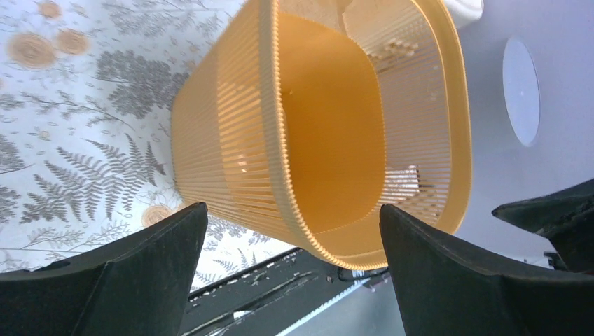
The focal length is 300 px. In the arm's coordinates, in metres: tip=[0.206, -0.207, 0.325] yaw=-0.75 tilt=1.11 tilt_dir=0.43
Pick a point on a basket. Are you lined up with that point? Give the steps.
Basket: pixel (329, 119)
Where the gripper would land if it went straight down: (151, 204)
Error right in the image: about 0.220 m
Error up in the image: about 0.130 m
Image right, in the arm's axes = (cos(yaw), sin(yaw)) = (cos(-0.75), sin(-0.75)) = (0.732, -0.682)
Image up, in the arm's axes = (-sin(yaw), cos(yaw)) = (0.682, 0.732)
Move = error right * image right + error up * image up = 0.220 * (0.732, -0.682) + 0.130 * (0.682, 0.732) = (0.250, -0.055) m
Target = tip + move = (0.206, -0.207) + (0.250, -0.055) = (0.456, -0.262) m
Length of the move = sqrt(0.250^2 + (-0.055)^2) = 0.256 m
Lined up (within 0.02 m)? 0.256 >= 0.02, so no
